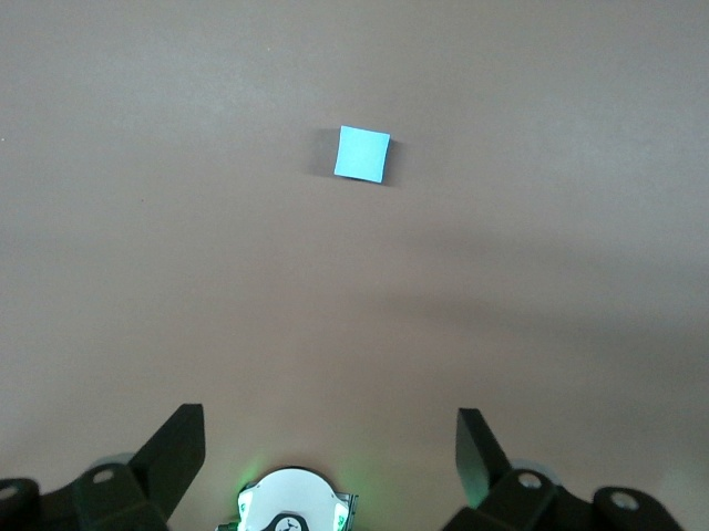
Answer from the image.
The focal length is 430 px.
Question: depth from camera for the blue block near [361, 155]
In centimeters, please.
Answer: around 53.0 cm

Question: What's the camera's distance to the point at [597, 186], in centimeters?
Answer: around 59.9 cm

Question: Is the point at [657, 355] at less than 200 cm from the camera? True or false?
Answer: true

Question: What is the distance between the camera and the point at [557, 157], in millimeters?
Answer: around 589 mm

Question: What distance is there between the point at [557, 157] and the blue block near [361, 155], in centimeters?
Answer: around 27.8 cm

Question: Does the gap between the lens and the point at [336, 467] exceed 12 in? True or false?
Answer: true

